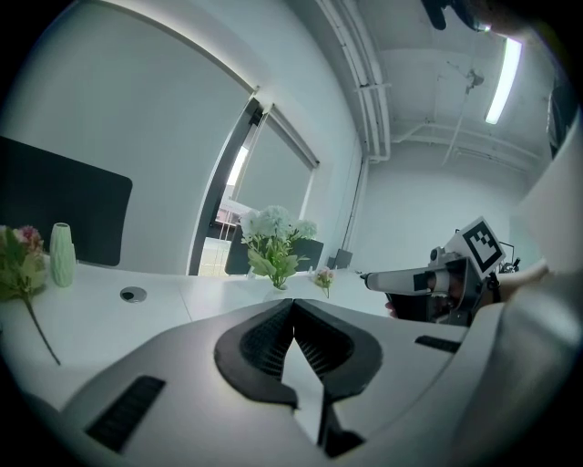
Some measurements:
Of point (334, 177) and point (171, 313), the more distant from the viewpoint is point (334, 177).
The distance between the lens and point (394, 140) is 1.76m.
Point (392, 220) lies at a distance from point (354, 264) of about 0.98m.
